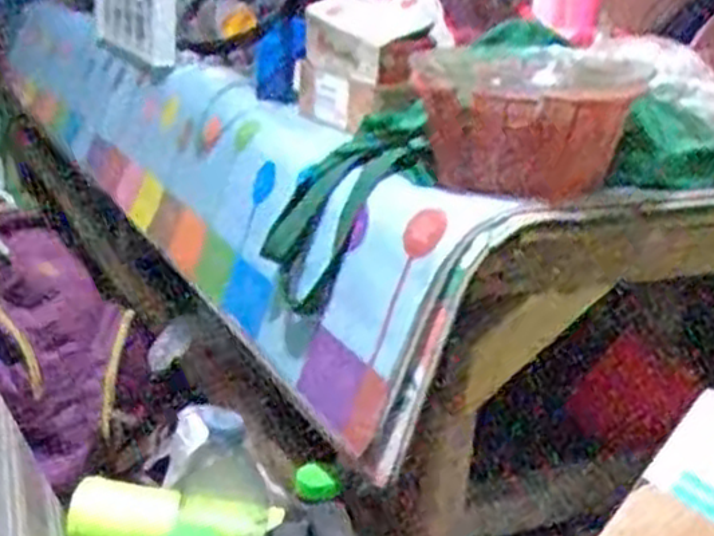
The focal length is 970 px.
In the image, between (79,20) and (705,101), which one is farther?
(79,20)

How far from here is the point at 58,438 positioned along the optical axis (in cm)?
120.9

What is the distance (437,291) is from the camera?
790mm

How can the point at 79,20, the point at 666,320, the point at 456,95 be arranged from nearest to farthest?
1. the point at 456,95
2. the point at 666,320
3. the point at 79,20

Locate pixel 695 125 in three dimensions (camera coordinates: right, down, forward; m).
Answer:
(0.306, -0.129, 0.886)

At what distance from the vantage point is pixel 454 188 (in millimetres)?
843

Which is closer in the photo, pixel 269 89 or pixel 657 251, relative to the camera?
pixel 657 251

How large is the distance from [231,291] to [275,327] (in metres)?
0.123

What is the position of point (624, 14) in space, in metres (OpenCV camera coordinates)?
(0.352, -0.334, 1.289)

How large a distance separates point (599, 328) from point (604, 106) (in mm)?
213

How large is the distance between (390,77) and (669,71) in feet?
0.935

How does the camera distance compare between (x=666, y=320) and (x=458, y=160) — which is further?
(x=666, y=320)

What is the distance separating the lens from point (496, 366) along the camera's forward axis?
84.6 centimetres

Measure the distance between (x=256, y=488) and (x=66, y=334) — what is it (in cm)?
38.5

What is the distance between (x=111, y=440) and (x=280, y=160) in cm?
41.3

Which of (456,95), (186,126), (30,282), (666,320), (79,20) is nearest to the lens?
(456,95)

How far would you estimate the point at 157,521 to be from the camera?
0.963m

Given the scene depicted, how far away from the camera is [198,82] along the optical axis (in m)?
1.330

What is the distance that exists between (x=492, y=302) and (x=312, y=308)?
0.621 ft

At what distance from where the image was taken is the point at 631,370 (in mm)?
944

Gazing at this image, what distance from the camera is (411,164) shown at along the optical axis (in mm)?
917

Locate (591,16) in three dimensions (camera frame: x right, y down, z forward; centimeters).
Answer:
(30.1, -32.3, 125.7)

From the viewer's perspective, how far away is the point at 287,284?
96.0 cm
